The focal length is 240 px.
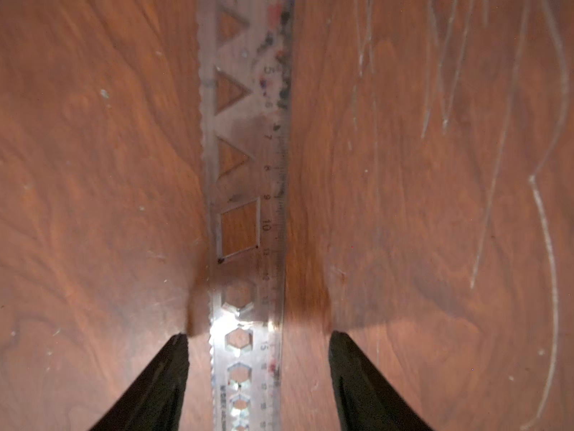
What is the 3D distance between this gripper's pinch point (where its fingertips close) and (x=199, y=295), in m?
0.03

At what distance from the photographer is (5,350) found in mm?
91

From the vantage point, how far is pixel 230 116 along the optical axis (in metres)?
0.08

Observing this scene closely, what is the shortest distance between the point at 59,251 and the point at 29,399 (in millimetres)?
70

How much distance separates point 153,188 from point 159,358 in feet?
0.18

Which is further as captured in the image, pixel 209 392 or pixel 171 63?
pixel 209 392

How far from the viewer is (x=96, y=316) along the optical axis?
9.2 centimetres

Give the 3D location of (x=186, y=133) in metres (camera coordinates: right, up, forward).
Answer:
(-0.036, 0.027, 0.082)

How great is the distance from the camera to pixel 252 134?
0.278ft

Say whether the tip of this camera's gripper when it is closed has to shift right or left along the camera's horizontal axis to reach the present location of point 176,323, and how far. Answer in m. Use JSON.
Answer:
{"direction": "left", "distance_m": 0.038}

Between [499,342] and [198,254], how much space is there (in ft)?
0.46

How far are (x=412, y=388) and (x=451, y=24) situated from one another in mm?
140

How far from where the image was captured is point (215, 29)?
7.6 centimetres

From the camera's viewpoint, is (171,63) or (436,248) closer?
(171,63)

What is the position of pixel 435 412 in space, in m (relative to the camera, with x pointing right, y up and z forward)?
(0.072, -0.090, 0.126)

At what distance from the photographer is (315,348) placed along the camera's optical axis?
10.8 cm

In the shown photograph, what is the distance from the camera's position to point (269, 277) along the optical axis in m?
0.10

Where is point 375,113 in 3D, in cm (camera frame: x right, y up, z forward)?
(3.1, 3.4, 8.9)

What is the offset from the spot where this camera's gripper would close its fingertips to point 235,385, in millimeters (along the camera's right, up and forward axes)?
(-15, -21, 12)

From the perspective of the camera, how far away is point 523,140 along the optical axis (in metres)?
0.10

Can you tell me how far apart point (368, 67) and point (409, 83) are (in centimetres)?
1.6

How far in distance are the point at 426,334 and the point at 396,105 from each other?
0.09m

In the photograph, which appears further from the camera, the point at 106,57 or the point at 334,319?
the point at 334,319

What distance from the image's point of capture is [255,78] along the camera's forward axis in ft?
0.27

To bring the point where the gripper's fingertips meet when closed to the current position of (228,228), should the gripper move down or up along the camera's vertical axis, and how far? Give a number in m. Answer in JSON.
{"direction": "up", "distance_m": 0.045}
